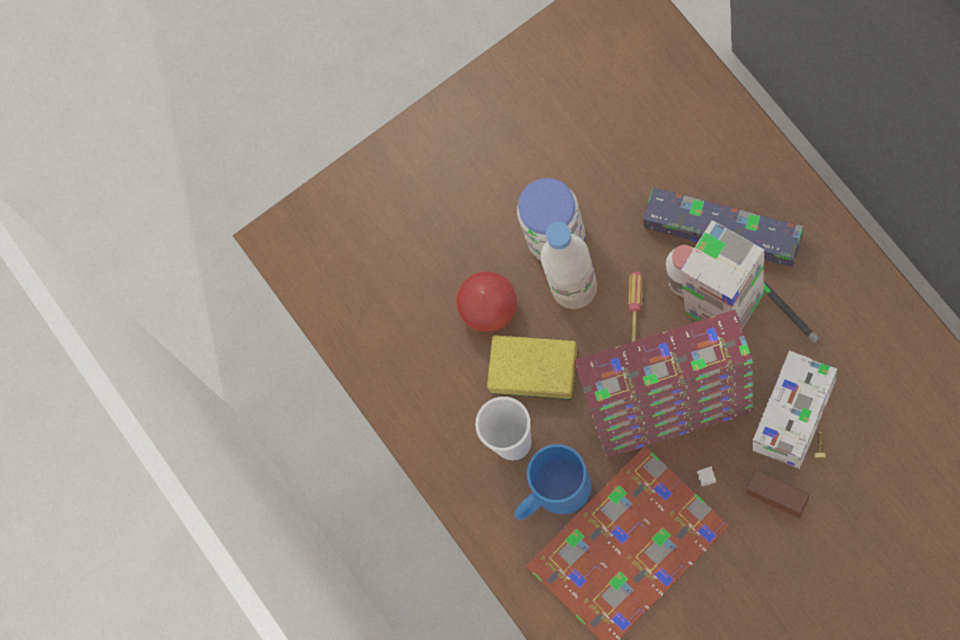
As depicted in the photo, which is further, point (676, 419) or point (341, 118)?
point (341, 118)

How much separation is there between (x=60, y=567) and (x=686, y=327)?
1417mm

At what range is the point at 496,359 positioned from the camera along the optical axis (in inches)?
104.34

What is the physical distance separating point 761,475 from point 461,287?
0.45 meters

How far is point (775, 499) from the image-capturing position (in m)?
2.55

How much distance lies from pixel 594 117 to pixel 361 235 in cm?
34.9

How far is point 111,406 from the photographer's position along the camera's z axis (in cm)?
211.3

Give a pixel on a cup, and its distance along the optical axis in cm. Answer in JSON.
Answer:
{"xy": [505, 427], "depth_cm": 265.5}

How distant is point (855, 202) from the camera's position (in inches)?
132.21

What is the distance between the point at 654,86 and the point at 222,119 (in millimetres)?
1035

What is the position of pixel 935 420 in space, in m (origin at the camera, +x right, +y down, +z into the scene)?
(0.572, 0.126, 2.592)

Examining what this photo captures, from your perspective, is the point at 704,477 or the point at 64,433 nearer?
the point at 704,477

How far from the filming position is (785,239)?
8.654 feet

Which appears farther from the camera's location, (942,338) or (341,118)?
(341,118)

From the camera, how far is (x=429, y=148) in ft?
9.10

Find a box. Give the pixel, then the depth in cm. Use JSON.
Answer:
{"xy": [794, 409], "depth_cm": 254.5}

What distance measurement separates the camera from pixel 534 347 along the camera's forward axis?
104.25 inches

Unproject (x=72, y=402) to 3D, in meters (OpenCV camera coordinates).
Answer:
(-0.680, 0.138, 3.441)

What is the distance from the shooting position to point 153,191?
3.52 m
